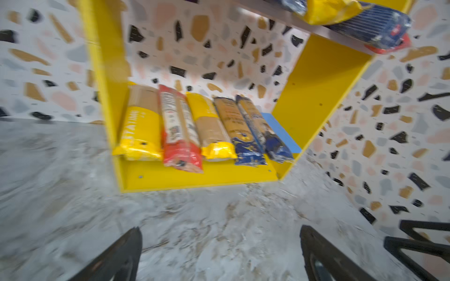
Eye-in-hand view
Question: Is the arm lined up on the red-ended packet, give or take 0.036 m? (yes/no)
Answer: No

